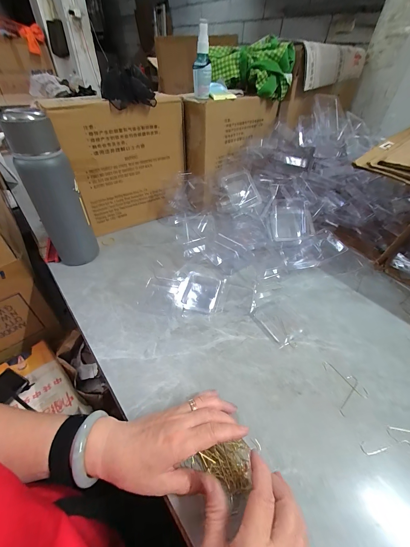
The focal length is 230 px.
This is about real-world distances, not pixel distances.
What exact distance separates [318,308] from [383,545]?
11.74 inches

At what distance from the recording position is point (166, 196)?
631mm

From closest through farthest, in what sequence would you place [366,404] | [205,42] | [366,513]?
1. [366,513]
2. [366,404]
3. [205,42]

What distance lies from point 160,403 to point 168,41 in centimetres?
157.8

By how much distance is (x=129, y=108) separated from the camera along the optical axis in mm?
457

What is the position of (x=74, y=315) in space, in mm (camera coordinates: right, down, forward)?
(-228, 74, 408)

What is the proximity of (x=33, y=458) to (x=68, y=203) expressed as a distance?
1.296 ft

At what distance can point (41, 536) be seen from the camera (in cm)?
19.5

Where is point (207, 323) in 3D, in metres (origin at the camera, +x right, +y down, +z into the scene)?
(0.004, 0.087, 0.408)

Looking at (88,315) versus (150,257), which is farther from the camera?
(150,257)

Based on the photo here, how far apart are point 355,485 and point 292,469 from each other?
0.222ft

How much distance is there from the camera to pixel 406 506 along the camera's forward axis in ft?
0.809

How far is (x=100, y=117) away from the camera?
1.478 ft

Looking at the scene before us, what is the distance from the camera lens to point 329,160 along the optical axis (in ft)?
1.885

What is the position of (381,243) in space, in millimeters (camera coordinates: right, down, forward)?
(433, -75, 572)

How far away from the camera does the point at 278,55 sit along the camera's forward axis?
543 mm

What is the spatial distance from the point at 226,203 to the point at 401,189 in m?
0.402

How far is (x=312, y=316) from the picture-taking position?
42.6 centimetres

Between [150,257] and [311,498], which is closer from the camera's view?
[311,498]

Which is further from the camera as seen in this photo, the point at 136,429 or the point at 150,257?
the point at 150,257

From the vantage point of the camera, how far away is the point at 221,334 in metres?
0.393

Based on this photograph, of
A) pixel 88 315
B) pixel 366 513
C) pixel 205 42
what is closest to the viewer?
pixel 366 513

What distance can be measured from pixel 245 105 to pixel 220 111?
94 millimetres
